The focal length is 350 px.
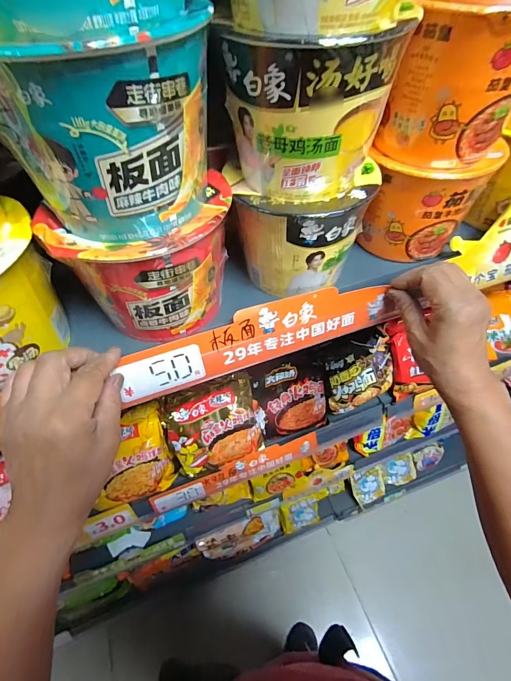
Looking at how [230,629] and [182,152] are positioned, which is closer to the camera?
[182,152]

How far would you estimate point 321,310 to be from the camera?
0.347 m

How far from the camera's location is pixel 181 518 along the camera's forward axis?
0.858 metres

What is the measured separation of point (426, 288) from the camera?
1.015ft

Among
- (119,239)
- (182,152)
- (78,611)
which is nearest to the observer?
(182,152)

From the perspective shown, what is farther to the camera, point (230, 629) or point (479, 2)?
point (230, 629)

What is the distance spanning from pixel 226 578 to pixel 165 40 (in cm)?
169.1

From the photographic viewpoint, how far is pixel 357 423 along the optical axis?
2.238 ft

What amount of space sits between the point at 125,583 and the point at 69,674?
0.259 metres

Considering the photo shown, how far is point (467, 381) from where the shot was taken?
0.311 meters

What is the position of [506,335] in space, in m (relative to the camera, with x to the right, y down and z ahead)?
(0.493, -0.010, 0.694)

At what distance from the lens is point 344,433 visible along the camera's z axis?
0.682m

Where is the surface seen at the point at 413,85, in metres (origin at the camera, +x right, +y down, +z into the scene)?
(0.120, -0.194, 0.268)

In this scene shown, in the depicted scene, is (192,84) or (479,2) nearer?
(192,84)

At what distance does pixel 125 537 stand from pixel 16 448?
74.5 centimetres

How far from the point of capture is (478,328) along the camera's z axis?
0.988 ft

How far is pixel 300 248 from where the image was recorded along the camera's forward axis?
298mm

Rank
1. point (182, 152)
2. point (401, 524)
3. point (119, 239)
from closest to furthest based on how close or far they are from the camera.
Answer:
point (182, 152)
point (119, 239)
point (401, 524)

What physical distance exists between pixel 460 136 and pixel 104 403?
35.1 cm

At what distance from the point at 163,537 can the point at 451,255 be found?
2.758 feet

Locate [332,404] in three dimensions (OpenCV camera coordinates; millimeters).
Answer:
(139, 116, 635)

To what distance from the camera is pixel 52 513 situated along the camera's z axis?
23.7cm

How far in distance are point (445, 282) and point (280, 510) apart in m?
1.038
